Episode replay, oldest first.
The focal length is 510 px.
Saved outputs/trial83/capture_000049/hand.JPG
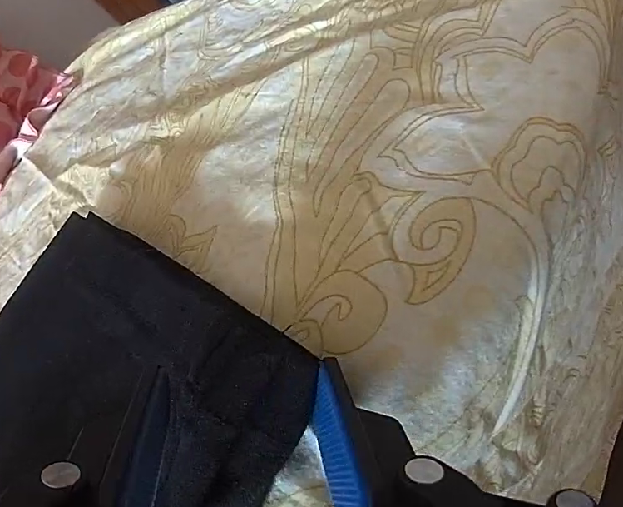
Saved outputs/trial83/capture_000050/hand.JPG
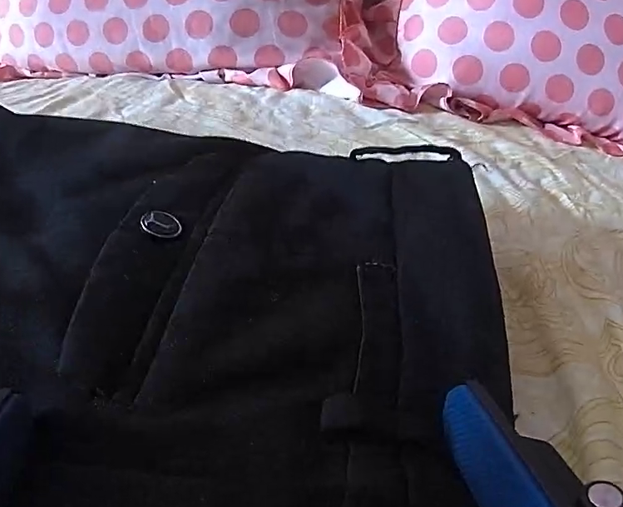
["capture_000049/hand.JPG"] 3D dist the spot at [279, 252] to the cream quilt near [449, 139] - 2.5 inches
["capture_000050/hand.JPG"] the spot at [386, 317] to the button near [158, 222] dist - 3.2 inches
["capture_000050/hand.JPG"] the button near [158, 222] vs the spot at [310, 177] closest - the button near [158, 222]
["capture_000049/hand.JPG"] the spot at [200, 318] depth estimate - 6.2 inches
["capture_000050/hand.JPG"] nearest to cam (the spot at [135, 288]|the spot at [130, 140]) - the spot at [135, 288]
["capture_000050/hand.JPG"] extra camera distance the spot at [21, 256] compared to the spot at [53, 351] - 1.0 inches
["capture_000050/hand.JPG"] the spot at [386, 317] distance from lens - 5.5 inches
